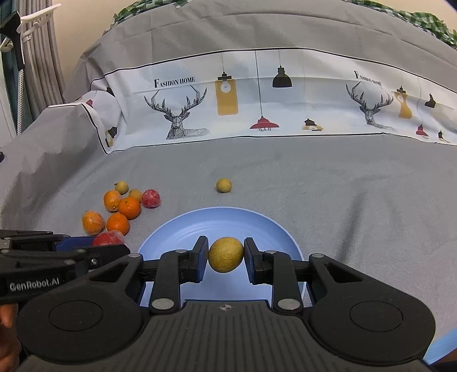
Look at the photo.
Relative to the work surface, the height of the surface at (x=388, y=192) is 0 millimetres.
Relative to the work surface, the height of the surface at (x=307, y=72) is 146 millimetres.
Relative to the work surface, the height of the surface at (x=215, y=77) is 133 millimetres.
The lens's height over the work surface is 236 millimetres.
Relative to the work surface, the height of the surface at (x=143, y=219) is 0 millimetres.
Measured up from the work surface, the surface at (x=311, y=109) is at 32 millimetres.
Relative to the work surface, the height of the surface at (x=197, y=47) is 235 millimetres.
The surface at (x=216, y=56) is 198 millimetres above the work surface.
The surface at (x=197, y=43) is 246 millimetres above the work surface.
